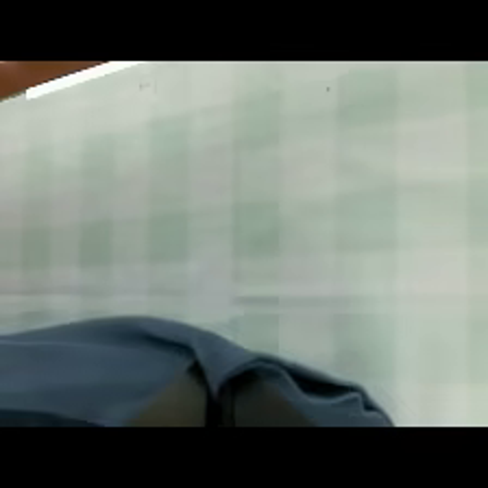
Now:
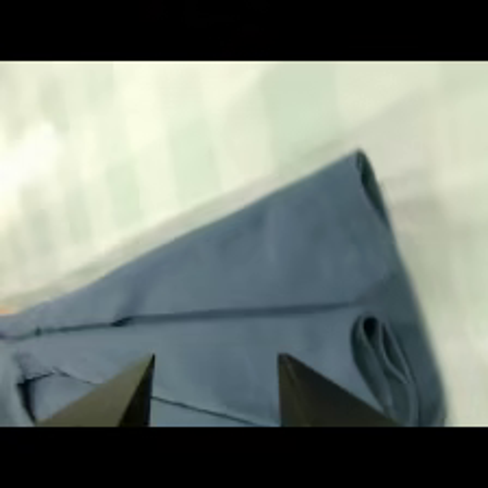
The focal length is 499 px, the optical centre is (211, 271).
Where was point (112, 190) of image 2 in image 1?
[153, 232]
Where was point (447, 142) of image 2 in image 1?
[468, 260]
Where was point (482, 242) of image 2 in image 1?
[480, 321]
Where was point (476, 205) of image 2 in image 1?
[479, 299]
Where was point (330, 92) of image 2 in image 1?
[392, 211]
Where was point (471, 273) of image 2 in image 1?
[470, 338]
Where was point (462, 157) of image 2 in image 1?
[476, 271]
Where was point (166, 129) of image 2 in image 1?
[235, 199]
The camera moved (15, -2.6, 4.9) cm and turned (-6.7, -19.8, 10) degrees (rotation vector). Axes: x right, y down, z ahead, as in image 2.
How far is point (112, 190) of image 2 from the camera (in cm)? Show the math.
Match in image 1: (153, 232)
Lens distortion: small
Corrected for the turn = (153, 232) rotated by (6.7, 19.8, -10) degrees = (316, 167)
Parallax in x = 316 − 112 = 204 px
Pixels from centre = 316 − 211 = 105 px
Depth = (focal length × move right − pixels from centre × move ahead) / parallax = (499 × 15 − 105 × 4.9) / 204 = (7485 − 514.5) / 204 = 6970.5 / 204 = 34.2 cm
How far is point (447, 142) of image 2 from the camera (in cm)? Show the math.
Match in image 1: (468, 260)
Lens distortion: small
Corrected for the turn = (468, 260) rotated by (6.7, 19.8, -10) degrees = (740, 111)
Parallax in x = 740 − 447 = 293 px
Pixels from centre = 740 − 211 = 529 px
Depth = (focal length × move right − pixels from centre × move ahead) / parallax = (499 × 15 − 529 × 4.9) / 293 = (7485 − 2592.1) / 293 = 4892.9 / 293 = 16.7 cm
